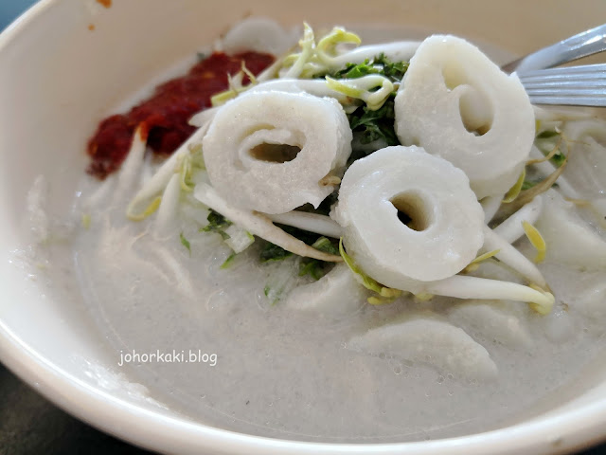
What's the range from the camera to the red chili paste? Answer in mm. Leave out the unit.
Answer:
210
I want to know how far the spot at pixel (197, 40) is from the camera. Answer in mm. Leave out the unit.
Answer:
239
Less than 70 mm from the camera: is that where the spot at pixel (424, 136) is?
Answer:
No.
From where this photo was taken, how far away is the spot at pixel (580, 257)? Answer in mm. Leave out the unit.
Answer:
172
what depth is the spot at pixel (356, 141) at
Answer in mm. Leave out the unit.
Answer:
178
